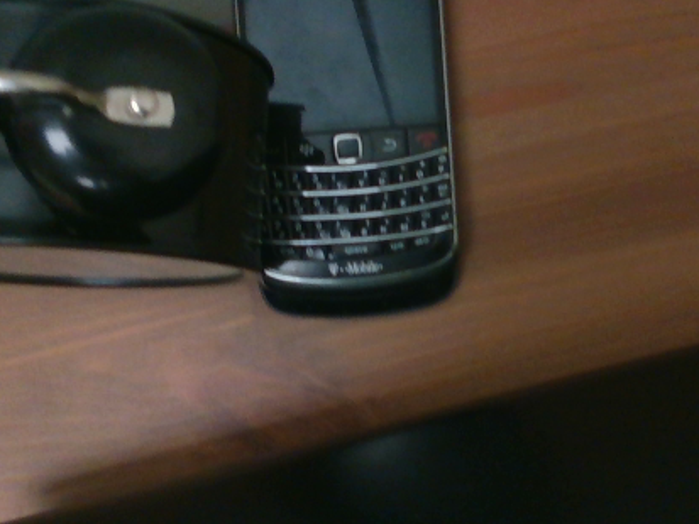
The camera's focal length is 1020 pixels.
(1) Can you tell how far the surface at (415,142) is from the camera (inches)?
Solution: 11.3
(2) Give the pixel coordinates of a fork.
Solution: not found
(3) What is the distance between the camera and the BlackBerry phone (inches)?
Solution: 11.4
(4) From this vantage point, how far off is the surface at (598,365) (inches)?
Solution: 11.9
